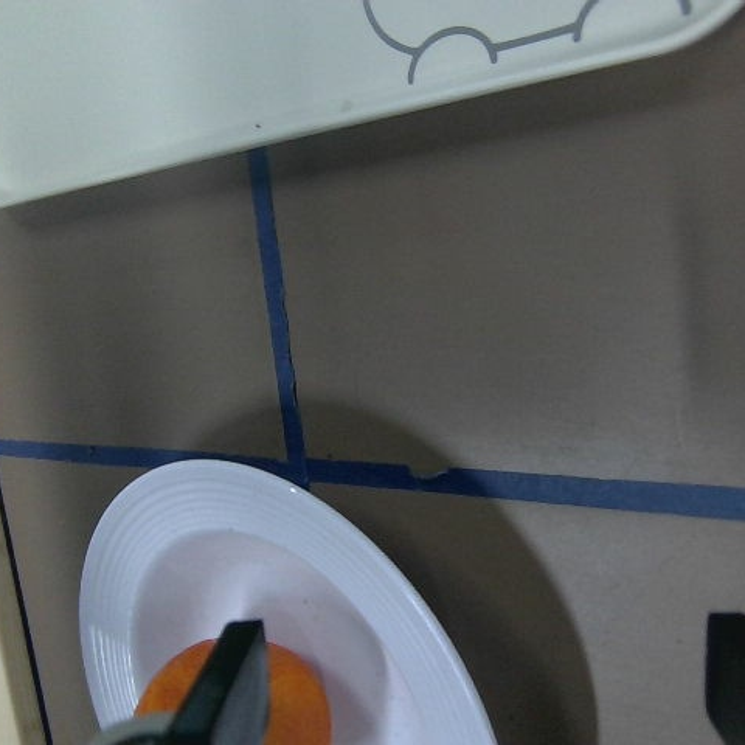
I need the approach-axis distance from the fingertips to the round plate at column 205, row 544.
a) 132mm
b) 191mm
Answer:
a)
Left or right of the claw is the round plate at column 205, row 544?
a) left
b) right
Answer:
a)
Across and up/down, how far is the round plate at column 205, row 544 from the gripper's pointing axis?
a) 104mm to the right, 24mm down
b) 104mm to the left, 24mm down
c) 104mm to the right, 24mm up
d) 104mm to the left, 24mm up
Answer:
b)
